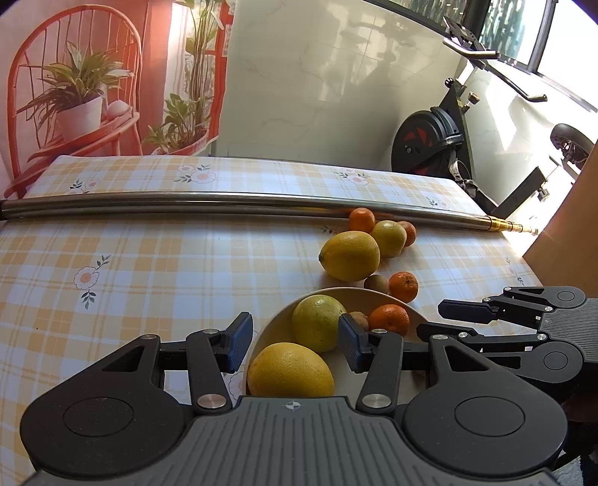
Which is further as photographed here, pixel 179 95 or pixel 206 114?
pixel 206 114

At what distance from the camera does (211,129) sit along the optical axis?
1100mm

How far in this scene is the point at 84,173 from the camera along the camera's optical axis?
0.35 metres

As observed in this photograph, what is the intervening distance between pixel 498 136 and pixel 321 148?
98.2 cm

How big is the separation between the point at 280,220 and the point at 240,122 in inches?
44.85

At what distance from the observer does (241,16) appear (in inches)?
35.29

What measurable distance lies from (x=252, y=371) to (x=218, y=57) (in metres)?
1.12

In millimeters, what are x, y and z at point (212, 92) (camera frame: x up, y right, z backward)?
(640, -324, -957)

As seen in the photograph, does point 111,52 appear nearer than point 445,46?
Yes

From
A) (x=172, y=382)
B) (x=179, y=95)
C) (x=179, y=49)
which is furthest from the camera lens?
(x=179, y=95)

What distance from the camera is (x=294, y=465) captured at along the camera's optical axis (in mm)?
41

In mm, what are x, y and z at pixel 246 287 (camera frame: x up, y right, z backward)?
(-34, -47, -275)

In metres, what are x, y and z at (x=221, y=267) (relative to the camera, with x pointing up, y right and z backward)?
(-0.016, -0.075, -0.285)

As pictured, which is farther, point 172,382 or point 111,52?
point 111,52

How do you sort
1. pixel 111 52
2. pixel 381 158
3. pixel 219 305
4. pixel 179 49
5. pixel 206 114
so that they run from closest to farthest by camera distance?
pixel 219 305
pixel 111 52
pixel 179 49
pixel 206 114
pixel 381 158

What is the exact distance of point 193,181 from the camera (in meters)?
0.39

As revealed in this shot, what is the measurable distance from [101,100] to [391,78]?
1386 millimetres

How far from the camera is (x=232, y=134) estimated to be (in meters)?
1.32

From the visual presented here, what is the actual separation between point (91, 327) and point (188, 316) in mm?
99

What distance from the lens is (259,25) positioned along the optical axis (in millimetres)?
952

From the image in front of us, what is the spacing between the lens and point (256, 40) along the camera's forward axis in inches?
39.47

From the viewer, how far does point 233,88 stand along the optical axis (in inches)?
45.16

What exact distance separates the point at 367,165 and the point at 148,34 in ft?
4.65
